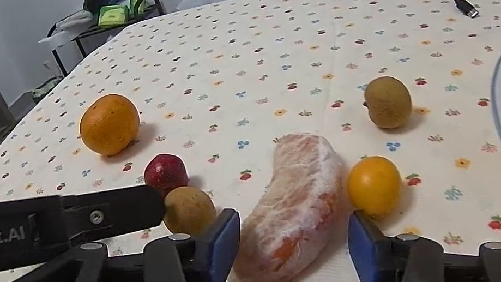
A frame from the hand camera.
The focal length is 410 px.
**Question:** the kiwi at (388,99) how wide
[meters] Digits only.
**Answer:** 0.023

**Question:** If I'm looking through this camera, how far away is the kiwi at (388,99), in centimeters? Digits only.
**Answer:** 20.9

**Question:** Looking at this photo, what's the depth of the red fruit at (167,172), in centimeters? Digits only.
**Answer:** 20.6

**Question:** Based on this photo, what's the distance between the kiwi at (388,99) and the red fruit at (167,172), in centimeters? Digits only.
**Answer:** 12.2

